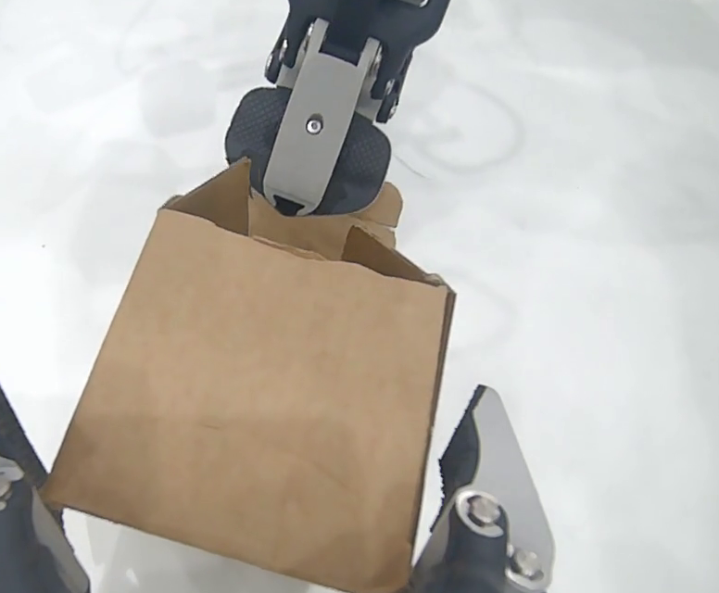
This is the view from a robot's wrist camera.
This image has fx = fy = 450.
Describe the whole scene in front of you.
A plain brown cardboard box with open flaps fills much of the view, with my gripper's jaws on either side of it near the bottom. A second gripper, with dark pads and a grey metal finger, comes in from the top and is at the box's open end. The background is a whitish surface with faint marks and shadows.
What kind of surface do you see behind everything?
A plain whitish surface
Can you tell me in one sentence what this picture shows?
A plain brown cardboard box with its top open sits between the jaws of my gripper, while another gripper reaches to its open end.
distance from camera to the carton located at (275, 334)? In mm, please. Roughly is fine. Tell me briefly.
The carton located at (275, 334) appears at a camera distance of 102 millimetres.
